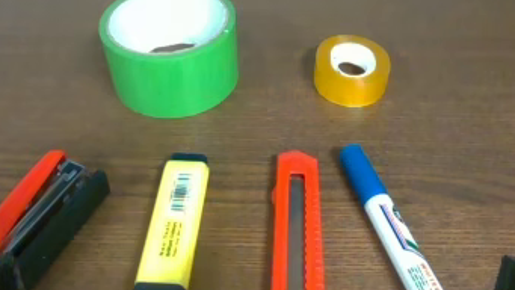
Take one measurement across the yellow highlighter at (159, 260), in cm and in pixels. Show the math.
Physical span ≈ 2.6 cm
Edge pixels: (141, 256), (192, 268)
Span in pixels = sqrt((192 - 141)^2 + (268 - 256)^2) = 52 px
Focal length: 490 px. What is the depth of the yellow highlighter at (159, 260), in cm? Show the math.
Distance = focal length * physical span / span in pixels = 490 * 2.6 / 52 = 24.5 cm
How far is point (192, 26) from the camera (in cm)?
37.0
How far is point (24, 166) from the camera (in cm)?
29.7
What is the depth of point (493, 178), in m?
0.288
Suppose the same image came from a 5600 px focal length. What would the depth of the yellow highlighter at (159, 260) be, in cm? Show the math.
Distance = focal length * physical span / span in pixels = 5600 * 2.6 / 52 = 280.0 cm
